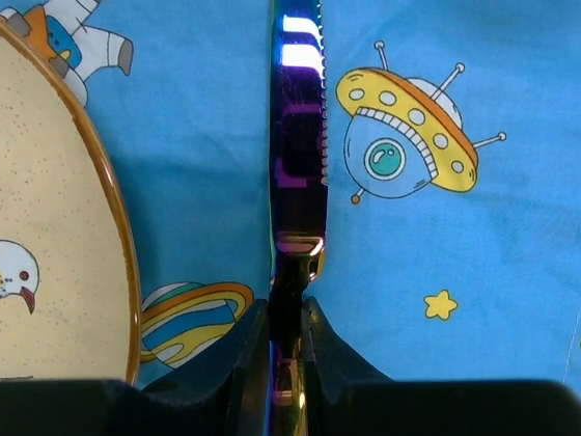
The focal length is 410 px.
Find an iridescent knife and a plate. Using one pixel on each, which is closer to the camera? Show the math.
Iridescent knife: pixel (297, 147), depth ≈ 13.0 cm
Plate: pixel (53, 280), depth ≈ 15.0 cm
Depths: 13.0 < 15.0
Closer: iridescent knife
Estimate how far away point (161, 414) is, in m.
0.043
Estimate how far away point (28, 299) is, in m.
0.152
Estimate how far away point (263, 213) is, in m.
0.149
